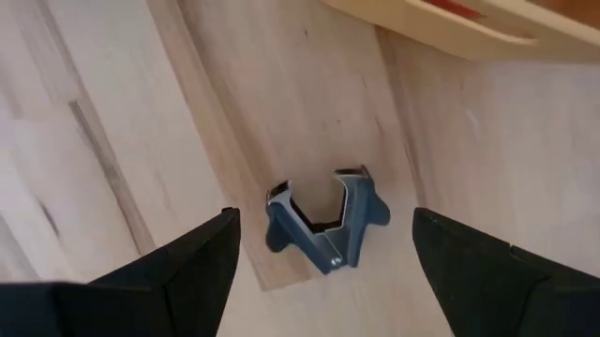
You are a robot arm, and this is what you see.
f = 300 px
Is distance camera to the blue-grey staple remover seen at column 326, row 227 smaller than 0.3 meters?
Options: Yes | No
Yes
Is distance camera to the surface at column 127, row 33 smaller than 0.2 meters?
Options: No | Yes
Yes
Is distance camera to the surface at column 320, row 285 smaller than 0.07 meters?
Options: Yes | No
No
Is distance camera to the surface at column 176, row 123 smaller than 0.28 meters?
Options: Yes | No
Yes
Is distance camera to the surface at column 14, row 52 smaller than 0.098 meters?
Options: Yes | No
No
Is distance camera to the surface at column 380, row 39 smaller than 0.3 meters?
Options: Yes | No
Yes
